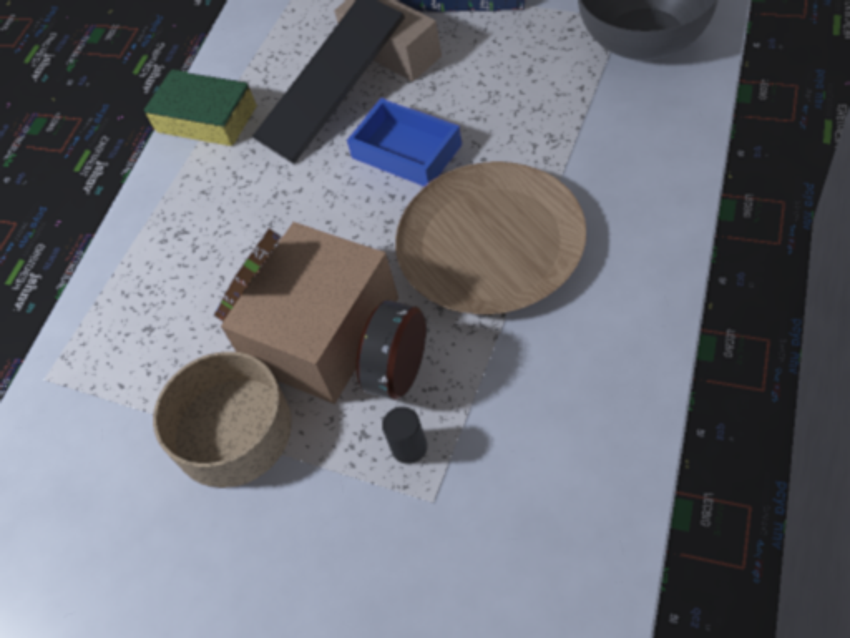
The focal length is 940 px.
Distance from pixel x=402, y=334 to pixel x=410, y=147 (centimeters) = 29.6
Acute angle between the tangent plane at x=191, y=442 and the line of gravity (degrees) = 90
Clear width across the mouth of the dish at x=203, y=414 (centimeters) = 10.7
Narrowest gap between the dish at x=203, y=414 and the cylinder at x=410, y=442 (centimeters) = 9.4
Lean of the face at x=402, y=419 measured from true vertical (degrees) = 90
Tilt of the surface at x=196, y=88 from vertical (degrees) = 90
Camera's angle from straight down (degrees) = 34
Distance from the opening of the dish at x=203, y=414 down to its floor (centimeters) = 4.6
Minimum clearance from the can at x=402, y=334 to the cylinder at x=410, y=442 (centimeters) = 1.7
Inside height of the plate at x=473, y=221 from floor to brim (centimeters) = 1.4
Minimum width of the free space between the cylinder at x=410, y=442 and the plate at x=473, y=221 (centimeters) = 12.0
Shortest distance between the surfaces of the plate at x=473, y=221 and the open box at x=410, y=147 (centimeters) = 0.7
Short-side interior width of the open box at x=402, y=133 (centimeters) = 5.8
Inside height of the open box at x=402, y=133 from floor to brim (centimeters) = 2.4
